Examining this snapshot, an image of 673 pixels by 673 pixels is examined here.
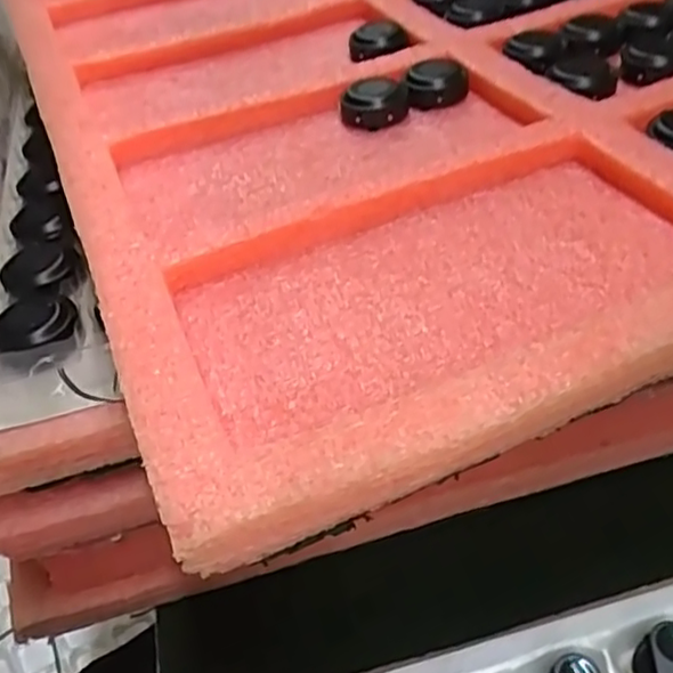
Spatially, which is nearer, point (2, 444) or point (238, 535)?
point (238, 535)

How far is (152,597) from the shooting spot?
1.050 ft

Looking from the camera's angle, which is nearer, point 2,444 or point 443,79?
point 2,444

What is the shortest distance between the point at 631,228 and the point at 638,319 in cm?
6.3

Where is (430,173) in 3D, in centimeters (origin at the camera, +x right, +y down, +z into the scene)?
(3.3, -5.8, 25.1)

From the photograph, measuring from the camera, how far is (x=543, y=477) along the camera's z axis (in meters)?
0.342

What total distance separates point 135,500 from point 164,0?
12.47 inches

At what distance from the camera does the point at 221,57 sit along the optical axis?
1.217ft

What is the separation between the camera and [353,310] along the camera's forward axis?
0.220 m

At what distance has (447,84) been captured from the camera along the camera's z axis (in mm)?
306

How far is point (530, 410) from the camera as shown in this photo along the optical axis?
172mm

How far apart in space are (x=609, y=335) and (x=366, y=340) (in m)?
0.067

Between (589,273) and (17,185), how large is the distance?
0.257 metres

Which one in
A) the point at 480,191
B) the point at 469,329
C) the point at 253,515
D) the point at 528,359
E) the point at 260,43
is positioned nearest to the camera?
the point at 253,515

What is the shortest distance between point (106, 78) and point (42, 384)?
19.0 cm

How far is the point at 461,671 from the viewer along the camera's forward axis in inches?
11.17

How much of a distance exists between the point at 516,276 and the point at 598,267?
0.025 metres

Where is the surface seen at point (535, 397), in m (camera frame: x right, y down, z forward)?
(0.048, 0.015, 0.172)

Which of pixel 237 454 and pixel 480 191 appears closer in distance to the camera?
pixel 237 454

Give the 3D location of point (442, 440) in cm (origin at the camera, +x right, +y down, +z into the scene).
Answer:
(2.5, 2.4, 16.6)

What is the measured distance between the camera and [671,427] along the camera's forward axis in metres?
0.340

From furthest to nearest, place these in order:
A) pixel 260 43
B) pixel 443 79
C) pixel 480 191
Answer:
1. pixel 260 43
2. pixel 443 79
3. pixel 480 191

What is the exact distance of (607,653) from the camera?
11.16 inches
